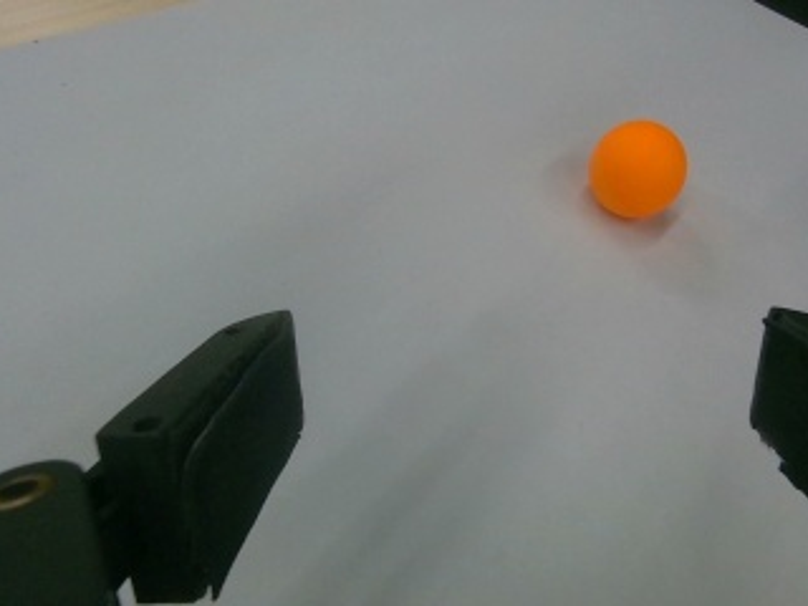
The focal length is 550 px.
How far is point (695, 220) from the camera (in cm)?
24.6
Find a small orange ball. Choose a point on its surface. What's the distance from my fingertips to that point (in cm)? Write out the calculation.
Where the fingertips would meet: at (519, 339), depth ≈ 11.4 cm
Small orange ball: at (637, 170), depth ≈ 21.5 cm
Forward = object depth − fingertip depth = 21.5 − 11.4 = 10.1 cm
Right of the fingertips ≈ 5.5 cm
Down from the fingertips ≈ -6.0 cm
Straight-line distance = √(forward² + right² + down²) = √(10.1² + 5.5² + (-6.0)²) = 13.0 cm
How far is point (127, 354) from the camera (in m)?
0.171
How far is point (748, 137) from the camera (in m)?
0.290
